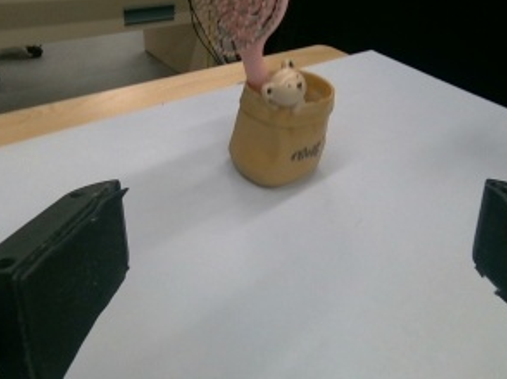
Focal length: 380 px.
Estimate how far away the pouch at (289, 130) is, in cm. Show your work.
Actual size ~ 7.5 cm
Opposite edges: (237, 118), (324, 138)
Size in pixels = sqrt((324 - 237)**2 + (138 - 118)**2) = 89 px
Depth = focal length * actual size / size in pixels = 380 * 7.5 / 89 = 32.0 cm
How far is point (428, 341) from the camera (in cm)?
22.4
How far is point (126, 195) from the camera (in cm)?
29.5
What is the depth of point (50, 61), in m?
1.849
